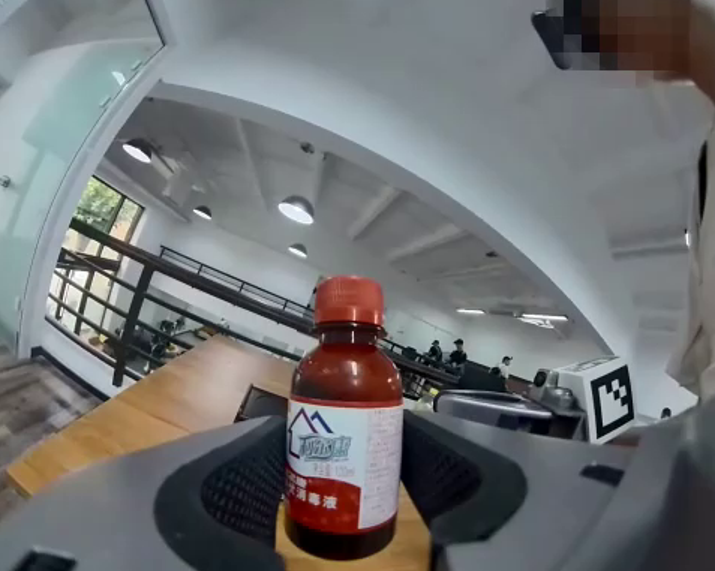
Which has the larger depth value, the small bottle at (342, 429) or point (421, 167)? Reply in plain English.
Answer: Farther: point (421, 167)
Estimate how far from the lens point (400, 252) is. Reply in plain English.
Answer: Looks like 6.55m.
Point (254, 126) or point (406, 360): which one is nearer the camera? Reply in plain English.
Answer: I'd say point (406, 360).
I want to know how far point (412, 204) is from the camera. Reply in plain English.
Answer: 4.49m.
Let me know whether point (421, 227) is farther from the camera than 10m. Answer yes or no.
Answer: No.
